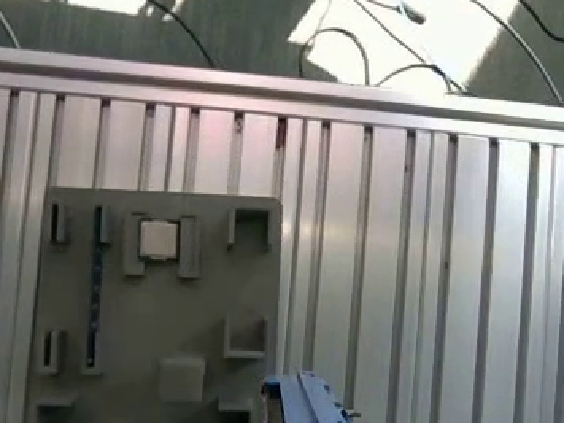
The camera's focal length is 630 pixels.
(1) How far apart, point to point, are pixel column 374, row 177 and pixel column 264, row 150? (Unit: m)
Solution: Close to 0.103 m.
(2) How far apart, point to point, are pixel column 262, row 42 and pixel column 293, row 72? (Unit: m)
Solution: Close to 0.096 m.
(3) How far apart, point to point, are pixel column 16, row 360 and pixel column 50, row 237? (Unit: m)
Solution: Close to 0.114 m.
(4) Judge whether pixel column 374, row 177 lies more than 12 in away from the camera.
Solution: Yes.
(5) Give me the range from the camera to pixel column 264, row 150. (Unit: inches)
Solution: Roughly 22.9 in.
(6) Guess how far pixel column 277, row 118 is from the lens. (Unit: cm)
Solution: That's 58.7 cm.
